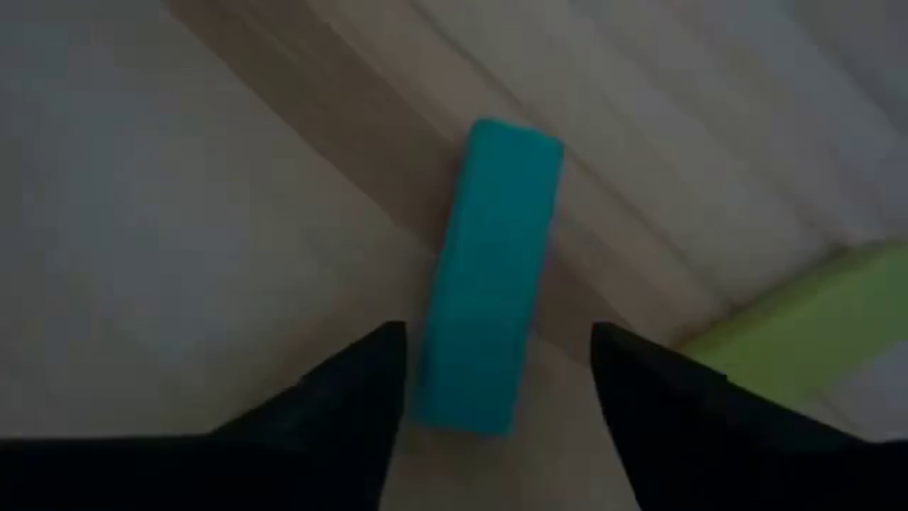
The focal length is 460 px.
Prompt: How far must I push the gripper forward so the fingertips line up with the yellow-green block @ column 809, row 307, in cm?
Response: about 1.7 centimeters

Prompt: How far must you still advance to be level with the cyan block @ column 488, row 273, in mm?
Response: about 6 millimeters

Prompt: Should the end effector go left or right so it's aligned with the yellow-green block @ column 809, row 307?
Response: right

